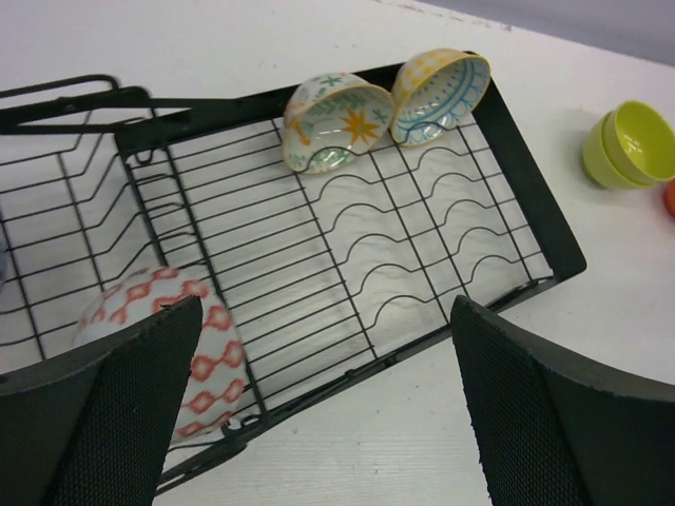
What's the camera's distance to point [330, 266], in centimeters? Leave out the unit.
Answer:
42.4
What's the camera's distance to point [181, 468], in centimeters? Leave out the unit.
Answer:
25.2
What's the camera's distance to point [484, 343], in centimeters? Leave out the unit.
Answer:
11.0
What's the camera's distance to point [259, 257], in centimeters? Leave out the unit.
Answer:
40.4
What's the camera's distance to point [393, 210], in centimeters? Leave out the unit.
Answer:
45.7
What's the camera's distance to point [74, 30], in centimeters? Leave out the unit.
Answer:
42.4
